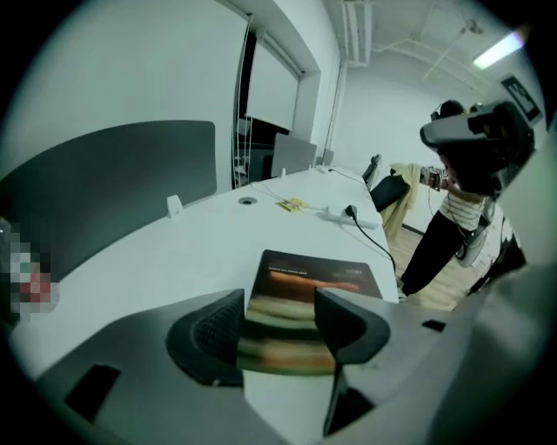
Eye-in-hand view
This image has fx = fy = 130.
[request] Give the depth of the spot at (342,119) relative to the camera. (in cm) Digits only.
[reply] 178.4
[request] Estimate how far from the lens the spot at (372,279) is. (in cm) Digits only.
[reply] 22.1
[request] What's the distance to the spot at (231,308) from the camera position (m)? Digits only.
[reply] 0.085
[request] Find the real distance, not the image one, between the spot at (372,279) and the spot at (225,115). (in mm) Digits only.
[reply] 813
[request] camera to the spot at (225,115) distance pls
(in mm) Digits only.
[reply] 486
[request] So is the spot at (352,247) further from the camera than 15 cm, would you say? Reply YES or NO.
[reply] YES
